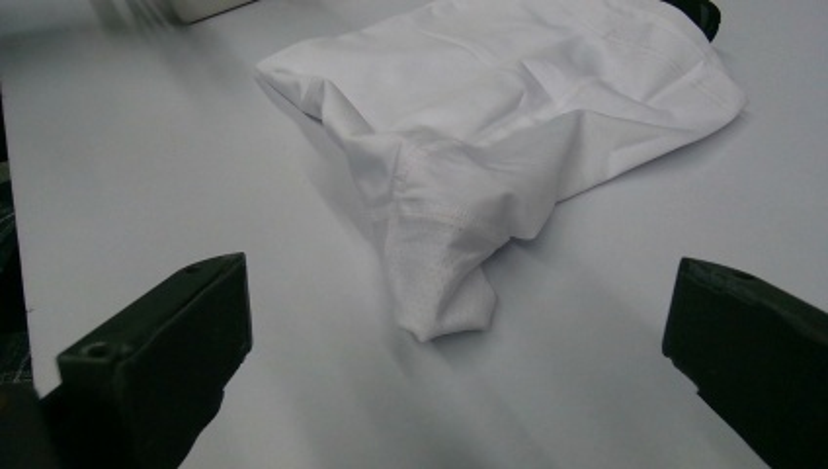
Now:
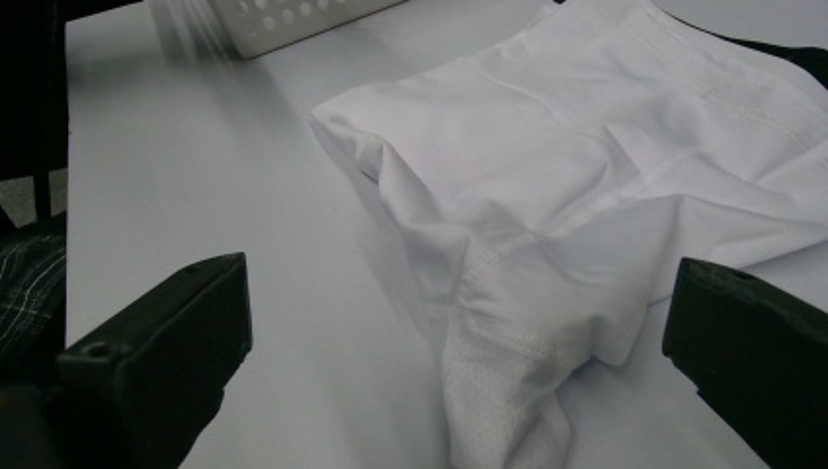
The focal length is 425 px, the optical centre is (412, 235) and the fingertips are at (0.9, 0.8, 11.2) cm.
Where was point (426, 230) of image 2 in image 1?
[365, 140]
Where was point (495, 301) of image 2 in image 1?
[424, 187]
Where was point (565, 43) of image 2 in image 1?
[488, 1]
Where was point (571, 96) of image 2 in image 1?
[493, 42]
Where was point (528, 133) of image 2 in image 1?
[456, 73]
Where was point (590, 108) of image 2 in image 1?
[510, 51]
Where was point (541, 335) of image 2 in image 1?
[463, 207]
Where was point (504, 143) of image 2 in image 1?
[435, 82]
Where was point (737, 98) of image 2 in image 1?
[629, 36]
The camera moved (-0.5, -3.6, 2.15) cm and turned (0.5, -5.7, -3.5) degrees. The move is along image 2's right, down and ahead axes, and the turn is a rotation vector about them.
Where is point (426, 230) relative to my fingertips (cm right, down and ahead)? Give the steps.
Match in image 1: (365, 140)
Lens distortion: small
With the camera's turn undone = (365, 140) rotated by (-0.5, 5.7, 3.5) degrees = (413, 143)
Parallax in y = 143 - 230 = -87 px
Pixels from centre = 143 - 235 = -92 px
Depth = (focal length × move down - pixels from centre × move ahead) / parallax = (425 × (-3.6) - (-92) × 2.15) / (-87) = (-1530 - (-197.8)) / (-87) = -1332.2 / (-87) = 15.3 cm
Right of the camera = (x - centre x) × depth / focal length = (426 - 412) × 15.3 / 425 = 0.5 cm
Down from the camera = (y - centre y) × depth / focal length = (230 - 235) × 15.3 / 425 = -0.2 cm
From the fingertips = (right, down, depth) - fingertips = (0.5, -0.2, 15.3) - (0.9, 0.8, 11.2) = (-0.4, -1.0, 4.1) cm
If I closed now, would that point be between the fingertips? no
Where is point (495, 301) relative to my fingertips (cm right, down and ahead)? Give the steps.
Match in image 1: (424, 187)
Lens distortion: small
With the camera's turn undone = (424, 187) rotated by (-0.5, 5.7, 3.5) degrees = (469, 193)
Parallax in y = 193 - 301 = -108 px
Pixels from centre = 193 - 235 = -42 px
Depth = (focal length × move down - pixels from centre × move ahead) / parallax = (425 × (-3.6) - (-42) × 2.15) / (-108) = (-1530 - (-90.3)) / (-108) = -1439.7 / (-108) = 13.3 cm
Right of the camera = (x - centre x) × depth / focal length = (495 - 412) × 13.3 / 425 = 2.6 cm
Down from the camera = (y - centre y) × depth / focal length = (301 - 235) × 13.3 / 425 = 2.1 cm
From the fingertips = (right, down, depth) - fingertips = (2.6, 2.1, 13.3) - (0.9, 0.8, 11.2) = (1.7, 1.3, 2.1) cm
If I closed now, would that point be between the fingertips? no
